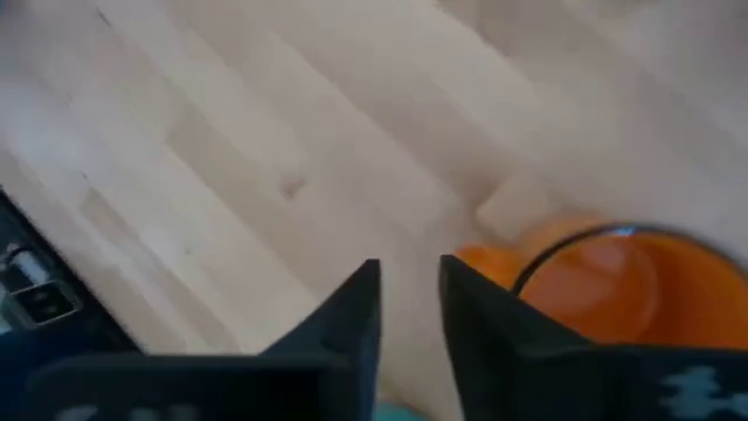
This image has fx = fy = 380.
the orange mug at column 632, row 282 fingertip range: 21 centimetres.
